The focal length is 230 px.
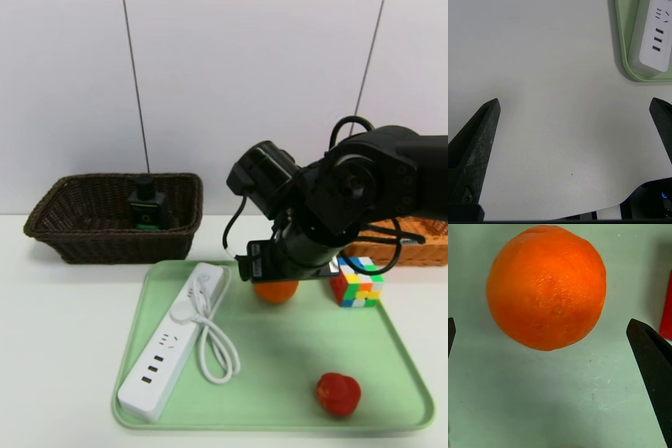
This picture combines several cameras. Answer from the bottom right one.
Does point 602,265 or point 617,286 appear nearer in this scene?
point 602,265

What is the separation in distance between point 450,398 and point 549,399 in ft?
0.290

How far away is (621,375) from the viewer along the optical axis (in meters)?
0.211

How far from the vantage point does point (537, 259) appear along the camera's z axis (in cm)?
12.1

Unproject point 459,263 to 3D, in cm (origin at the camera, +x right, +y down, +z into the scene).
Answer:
(-8.2, -6.0, 17.5)

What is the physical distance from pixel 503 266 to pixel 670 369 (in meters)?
0.095

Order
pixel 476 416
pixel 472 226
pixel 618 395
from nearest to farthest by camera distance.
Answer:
pixel 472 226 < pixel 476 416 < pixel 618 395

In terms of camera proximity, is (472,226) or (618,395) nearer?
(472,226)

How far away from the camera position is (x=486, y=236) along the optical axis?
176 millimetres

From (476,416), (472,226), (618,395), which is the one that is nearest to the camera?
(472,226)

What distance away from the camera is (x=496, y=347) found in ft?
0.619

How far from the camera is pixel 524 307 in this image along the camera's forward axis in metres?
0.125

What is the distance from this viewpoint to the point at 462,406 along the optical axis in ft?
0.623

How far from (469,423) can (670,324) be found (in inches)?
7.44

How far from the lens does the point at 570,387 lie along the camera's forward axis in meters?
0.205

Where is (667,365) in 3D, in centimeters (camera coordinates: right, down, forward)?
(4.2, 1.2, 9.9)

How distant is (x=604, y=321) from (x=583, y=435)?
105mm

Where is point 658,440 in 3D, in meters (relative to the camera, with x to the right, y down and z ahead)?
(0.089, 0.096, 0.226)

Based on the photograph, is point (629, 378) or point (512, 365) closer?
point (512, 365)

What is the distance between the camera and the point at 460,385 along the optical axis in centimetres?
18.7

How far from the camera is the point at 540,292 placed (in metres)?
0.123

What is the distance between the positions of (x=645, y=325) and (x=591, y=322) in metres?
0.028

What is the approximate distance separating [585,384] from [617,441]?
65 millimetres
